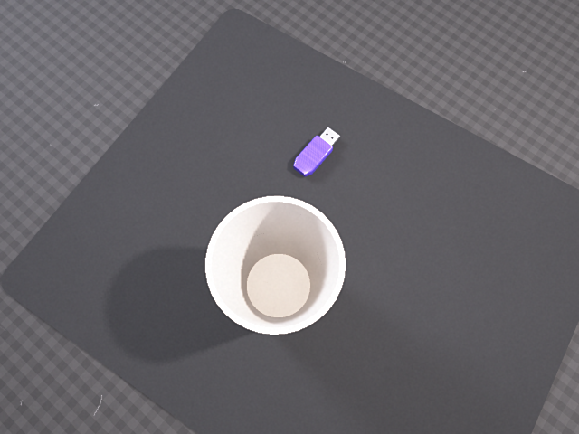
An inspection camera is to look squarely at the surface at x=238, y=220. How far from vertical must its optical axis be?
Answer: roughly 82 deg
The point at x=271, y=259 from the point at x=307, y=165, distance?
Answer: roughly 0.078 m
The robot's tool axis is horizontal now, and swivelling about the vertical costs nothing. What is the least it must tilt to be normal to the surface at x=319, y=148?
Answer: roughly 90 deg
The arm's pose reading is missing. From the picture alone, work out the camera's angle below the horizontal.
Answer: roughly 73 deg
